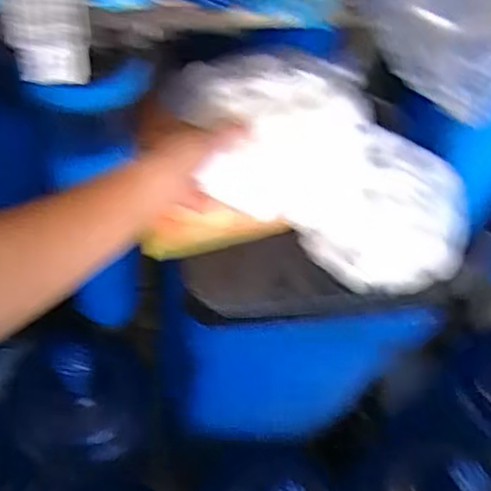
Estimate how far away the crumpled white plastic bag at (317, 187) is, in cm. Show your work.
Endpoints: (178, 74), (461, 262)
Actual size ≈ 35.2 cm
Size in the image = √((461 − 178)² + (262 − 74)²) = 340 px
Focal length ≈ 650 px
Depth = focal length × actual size / size in the image = 650 × 35.2 / 340 = 67.3 cm
